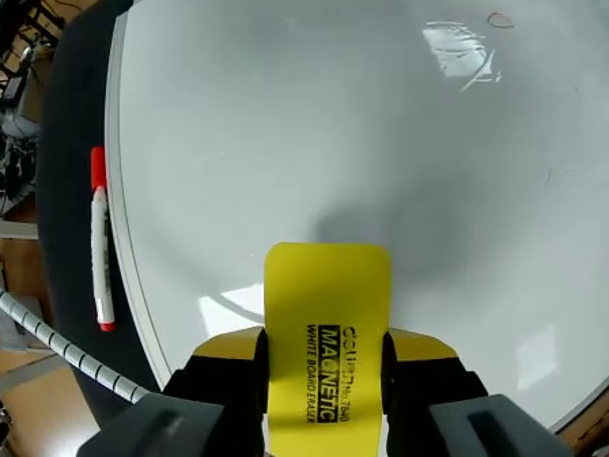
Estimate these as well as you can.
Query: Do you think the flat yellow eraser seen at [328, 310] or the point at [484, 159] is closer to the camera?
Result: flat yellow eraser seen at [328, 310]
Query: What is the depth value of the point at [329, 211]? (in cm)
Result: 18.0
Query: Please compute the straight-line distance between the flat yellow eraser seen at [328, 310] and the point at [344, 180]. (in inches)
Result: 4.1
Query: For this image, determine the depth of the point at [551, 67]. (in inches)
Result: 6.6
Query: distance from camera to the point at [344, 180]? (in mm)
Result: 180
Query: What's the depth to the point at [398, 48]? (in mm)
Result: 180
